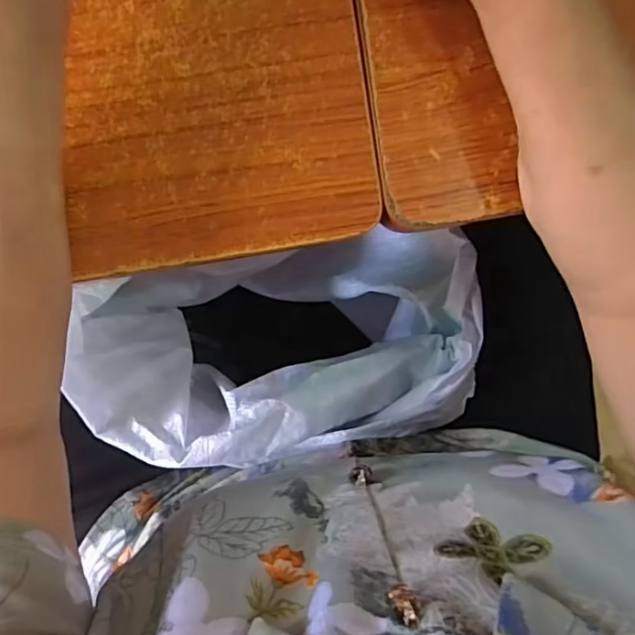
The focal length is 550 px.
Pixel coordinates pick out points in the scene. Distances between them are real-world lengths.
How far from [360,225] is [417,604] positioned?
194 millimetres

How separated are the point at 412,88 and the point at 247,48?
9.4cm

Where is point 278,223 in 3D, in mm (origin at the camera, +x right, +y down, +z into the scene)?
(-23, -53, 310)

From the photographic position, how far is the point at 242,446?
39.2cm

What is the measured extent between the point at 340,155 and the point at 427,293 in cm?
14.8

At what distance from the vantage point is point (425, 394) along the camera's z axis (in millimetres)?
404

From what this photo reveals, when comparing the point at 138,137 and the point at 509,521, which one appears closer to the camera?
the point at 509,521

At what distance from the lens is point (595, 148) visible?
0.29 meters

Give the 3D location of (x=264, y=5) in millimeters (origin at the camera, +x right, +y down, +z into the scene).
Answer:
(-30, -171, 301)

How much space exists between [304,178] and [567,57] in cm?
13.9

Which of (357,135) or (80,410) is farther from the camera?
(80,410)

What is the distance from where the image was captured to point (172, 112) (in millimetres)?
298

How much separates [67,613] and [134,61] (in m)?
0.27

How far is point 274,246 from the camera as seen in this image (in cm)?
31.2

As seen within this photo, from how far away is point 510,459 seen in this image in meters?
0.31

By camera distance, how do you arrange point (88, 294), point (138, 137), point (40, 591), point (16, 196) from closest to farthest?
point (40, 591) < point (16, 196) < point (138, 137) < point (88, 294)

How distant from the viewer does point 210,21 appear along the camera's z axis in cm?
29.8

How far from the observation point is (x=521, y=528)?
0.819ft

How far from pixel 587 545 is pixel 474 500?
0.05m

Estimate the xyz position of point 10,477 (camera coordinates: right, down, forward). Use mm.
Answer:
(-150, 78, 256)

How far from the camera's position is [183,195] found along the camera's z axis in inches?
11.87

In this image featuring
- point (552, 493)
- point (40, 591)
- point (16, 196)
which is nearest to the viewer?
point (40, 591)

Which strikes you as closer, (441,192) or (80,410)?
(441,192)
